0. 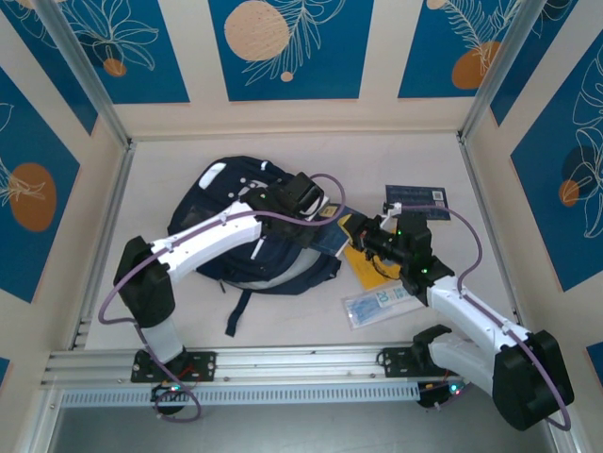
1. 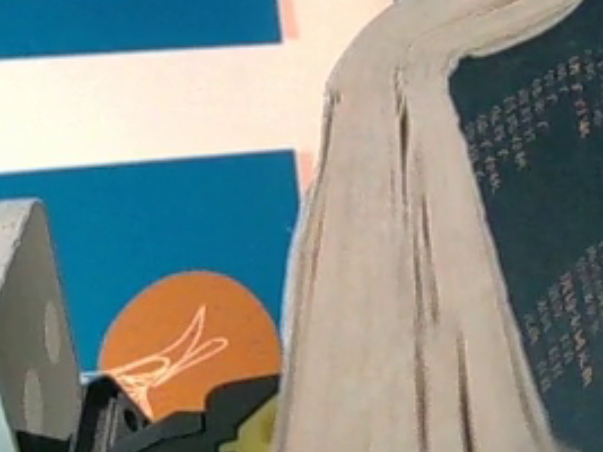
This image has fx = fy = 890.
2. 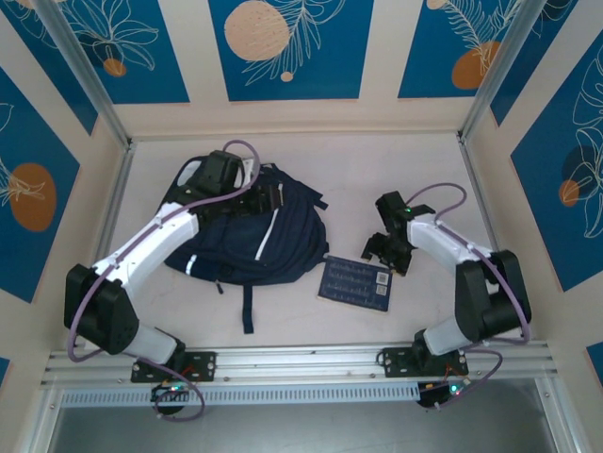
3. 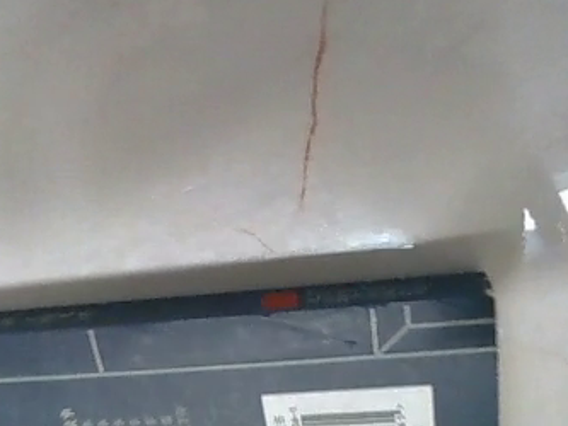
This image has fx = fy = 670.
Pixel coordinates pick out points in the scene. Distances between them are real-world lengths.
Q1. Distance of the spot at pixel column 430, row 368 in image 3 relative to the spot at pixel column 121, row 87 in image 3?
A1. 7.0 centimeters.

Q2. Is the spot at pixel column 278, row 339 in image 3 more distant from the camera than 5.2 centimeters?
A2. Yes.

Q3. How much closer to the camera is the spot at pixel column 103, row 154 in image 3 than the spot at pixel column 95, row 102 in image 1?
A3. 73.1 centimeters.

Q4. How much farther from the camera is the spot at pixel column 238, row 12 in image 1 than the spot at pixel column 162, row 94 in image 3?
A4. 76.7 centimeters.

